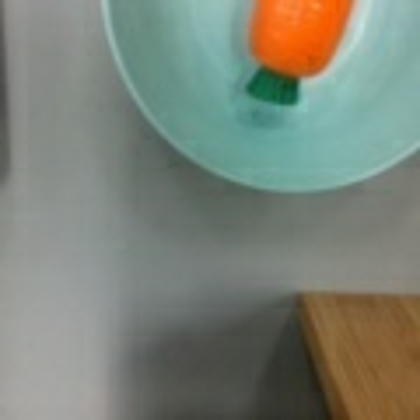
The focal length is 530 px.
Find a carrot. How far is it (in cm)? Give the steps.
Location: (299, 29)
Edge pixels: (252, 49), (332, 53)
Span in pixels = √((332 − 252)² + (53 − 49)²) = 80 px
Actual span ≈ 2.9 cm
Depth = focal length × actual span / span in pixels = 530 × 2.9 / 80 = 19.2 cm
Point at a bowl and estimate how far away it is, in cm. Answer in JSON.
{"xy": [201, 131], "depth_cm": 19.8}
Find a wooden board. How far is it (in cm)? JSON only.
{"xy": [369, 351], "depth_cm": 21.8}
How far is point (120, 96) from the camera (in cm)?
22.4
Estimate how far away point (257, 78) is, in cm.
20.2
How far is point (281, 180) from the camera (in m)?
0.19
